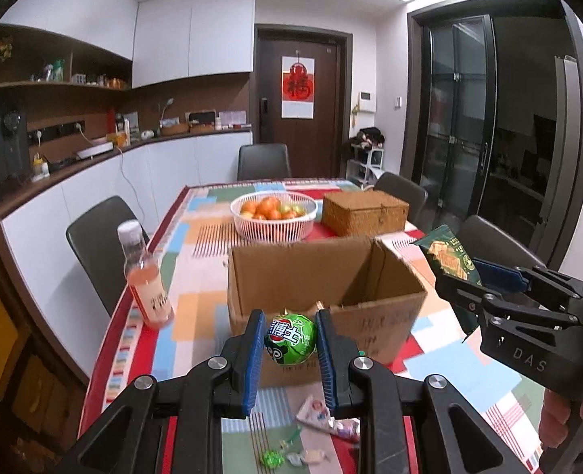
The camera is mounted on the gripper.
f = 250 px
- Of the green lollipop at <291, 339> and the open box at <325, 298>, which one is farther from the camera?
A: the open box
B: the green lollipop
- A
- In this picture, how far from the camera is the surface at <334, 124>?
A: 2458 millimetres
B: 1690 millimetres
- A
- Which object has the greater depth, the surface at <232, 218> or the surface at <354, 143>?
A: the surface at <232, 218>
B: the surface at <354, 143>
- B
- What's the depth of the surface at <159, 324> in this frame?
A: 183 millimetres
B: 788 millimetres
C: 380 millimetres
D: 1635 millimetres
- C
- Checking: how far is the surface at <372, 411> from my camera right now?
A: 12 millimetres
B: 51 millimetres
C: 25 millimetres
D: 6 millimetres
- B
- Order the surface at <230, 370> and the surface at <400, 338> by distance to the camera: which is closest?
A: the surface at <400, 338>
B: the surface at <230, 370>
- B
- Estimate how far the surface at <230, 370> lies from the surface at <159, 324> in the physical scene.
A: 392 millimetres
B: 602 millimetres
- A
